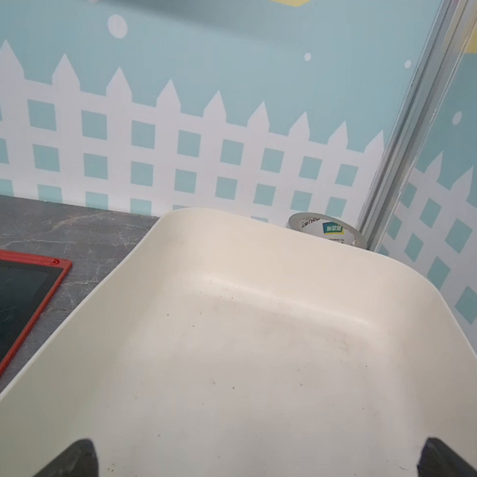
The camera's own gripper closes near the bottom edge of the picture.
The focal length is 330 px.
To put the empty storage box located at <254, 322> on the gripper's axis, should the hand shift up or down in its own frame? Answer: Down
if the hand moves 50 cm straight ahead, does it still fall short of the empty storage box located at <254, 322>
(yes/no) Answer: No
